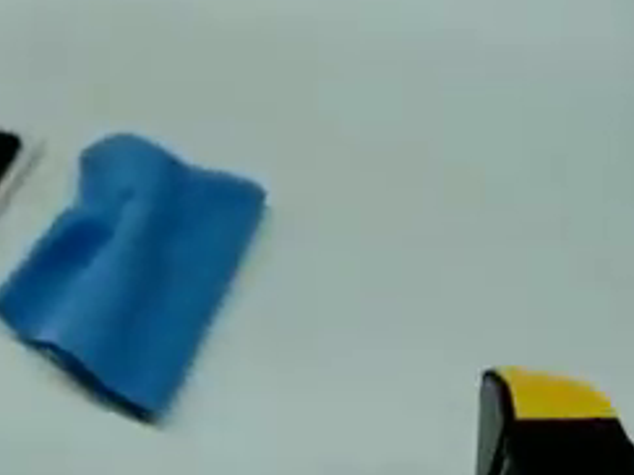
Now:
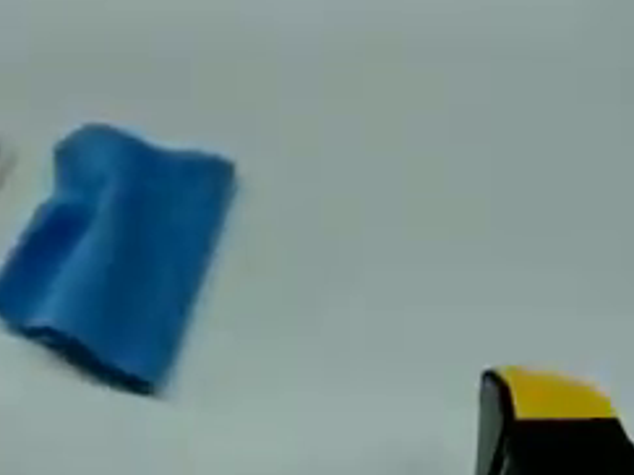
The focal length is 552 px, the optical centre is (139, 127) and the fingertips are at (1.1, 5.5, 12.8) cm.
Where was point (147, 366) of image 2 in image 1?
[151, 393]
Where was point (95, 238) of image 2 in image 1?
[112, 255]
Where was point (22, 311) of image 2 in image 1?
[29, 322]
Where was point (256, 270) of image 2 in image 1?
[275, 304]
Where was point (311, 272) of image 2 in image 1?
[331, 312]
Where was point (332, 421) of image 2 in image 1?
[336, 469]
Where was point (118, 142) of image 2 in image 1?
[148, 155]
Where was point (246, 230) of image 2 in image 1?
[268, 259]
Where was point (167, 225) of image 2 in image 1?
[188, 247]
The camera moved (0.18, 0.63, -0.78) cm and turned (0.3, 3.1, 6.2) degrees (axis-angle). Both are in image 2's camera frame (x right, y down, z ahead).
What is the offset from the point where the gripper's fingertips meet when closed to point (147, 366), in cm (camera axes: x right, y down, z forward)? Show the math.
In image 1: (151, 393)
Lens distortion: too large to triangulate
Depth by eye ≈ 17.0 cm
Right of the camera ≈ 0.2 cm
Down from the camera ≈ 7.9 cm
Offset = (right, down, depth) − fingertips = (0.2, 7.9, 17.0) − (1.1, 5.5, 12.8) = (-0.9, 2.4, 4.2) cm
Is that point where the fingertips would close? no
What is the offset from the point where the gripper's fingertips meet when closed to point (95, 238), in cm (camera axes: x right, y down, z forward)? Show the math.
In image 1: (112, 255)
Lens distortion: small
With the camera's turn undone = (112, 255) rotated by (-0.3, -3.1, -6.2) degrees = (96, 262)
Shift in y = 262 − 238 = 24 px
Pixels from centre = 262 − 127 = 135 px
Depth = (focal length × move down − pixels from centre × move ahead) ÷ shift = (552 × 0.63 − 135 × (-0.78)) ÷ 24 = (347.76 − (-105.3)) ÷ 24 = 453.06 ÷ 24 = 18.9 cm
Right of the camera = (x − centre x) × depth ÷ focal length = (95 − 139) × 18.9 ÷ 552 = -1.5 cm
Down from the camera = (y − centre y) × depth ÷ focal length = (238 − 127) × 18.9 ÷ 552 = 3.8 cm
Offset = (right, down, depth) − fingertips = (-1.5, 3.8, 18.9) − (1.1, 5.5, 12.8) = (-2.6, -1.7, 6.1) cm
Is that point where the fingertips would close? no
